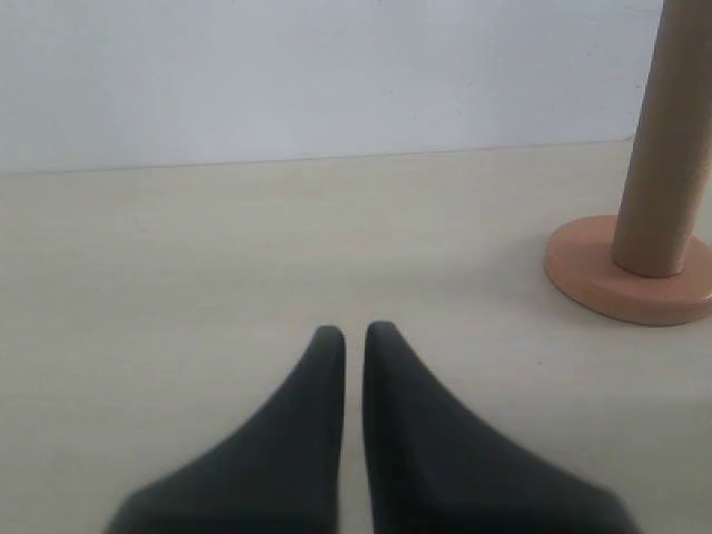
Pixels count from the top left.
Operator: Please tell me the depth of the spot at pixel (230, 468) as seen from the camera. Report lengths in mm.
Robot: Approximately 63 mm.
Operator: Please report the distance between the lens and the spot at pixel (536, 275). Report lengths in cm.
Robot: Approximately 45.3 cm.
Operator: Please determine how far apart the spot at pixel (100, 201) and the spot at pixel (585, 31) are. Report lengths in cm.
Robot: Approximately 57.1 cm.
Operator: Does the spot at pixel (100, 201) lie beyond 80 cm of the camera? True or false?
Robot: False.
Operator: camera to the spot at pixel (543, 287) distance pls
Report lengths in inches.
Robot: Approximately 17.3 in.
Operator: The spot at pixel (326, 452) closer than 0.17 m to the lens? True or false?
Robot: True.
